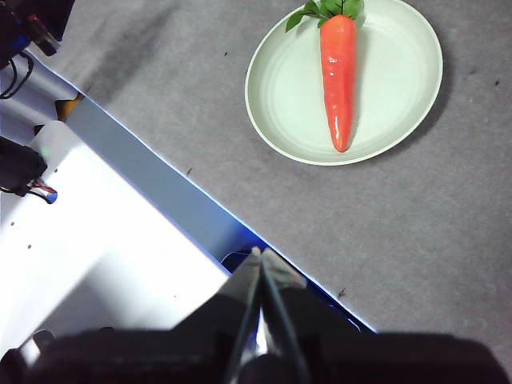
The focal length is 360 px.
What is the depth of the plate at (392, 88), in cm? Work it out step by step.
Real size ≈ 20.0 cm
Edges: (245, 93), (441, 73)
Size in the image = √((441 − 245)² + (93 − 73)²) = 197 px
Depth = focal length × real size ÷ size in the image = 360 × 20.0 ÷ 197 = 36.5 cm
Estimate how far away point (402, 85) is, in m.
0.369
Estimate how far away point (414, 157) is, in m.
0.349
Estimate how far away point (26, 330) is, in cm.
43.6
